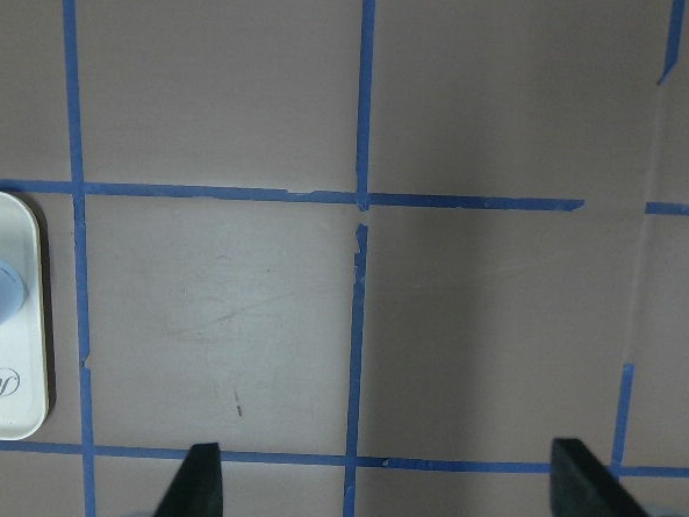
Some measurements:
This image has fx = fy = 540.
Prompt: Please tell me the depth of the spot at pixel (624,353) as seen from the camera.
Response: 18.8 in

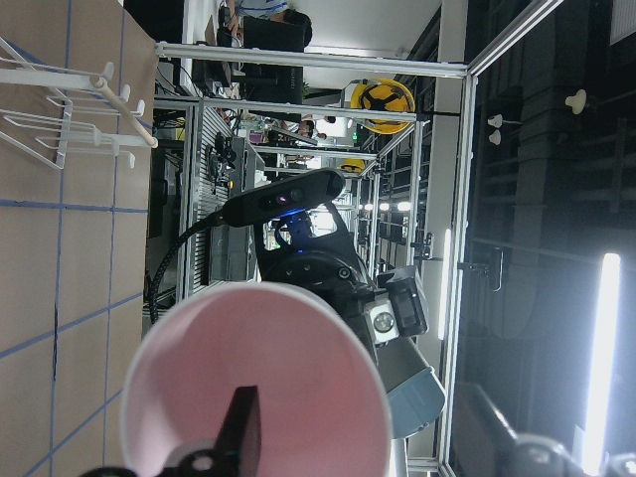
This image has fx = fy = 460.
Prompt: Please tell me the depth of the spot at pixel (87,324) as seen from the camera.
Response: 40.0 in

